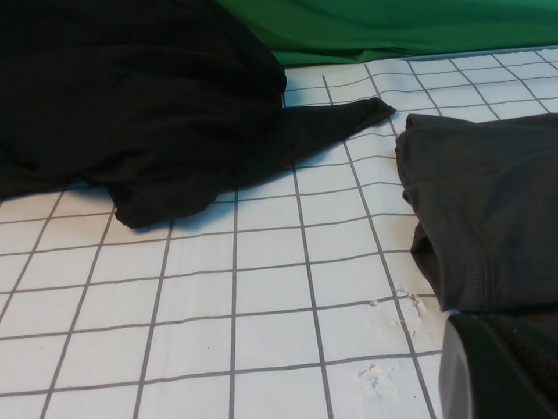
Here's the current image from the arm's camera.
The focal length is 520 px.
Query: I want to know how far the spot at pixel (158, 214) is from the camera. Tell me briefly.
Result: Close to 0.362 meters.
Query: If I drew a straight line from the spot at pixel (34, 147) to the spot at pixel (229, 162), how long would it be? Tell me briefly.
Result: They're about 0.141 meters apart.
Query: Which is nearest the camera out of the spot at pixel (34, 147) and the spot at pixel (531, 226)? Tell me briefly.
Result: That would be the spot at pixel (531, 226).
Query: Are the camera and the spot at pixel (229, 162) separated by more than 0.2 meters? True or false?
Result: true
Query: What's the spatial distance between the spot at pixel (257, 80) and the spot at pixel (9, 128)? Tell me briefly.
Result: Close to 0.191 meters.
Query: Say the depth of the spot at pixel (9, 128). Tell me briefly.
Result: About 0.386 meters.
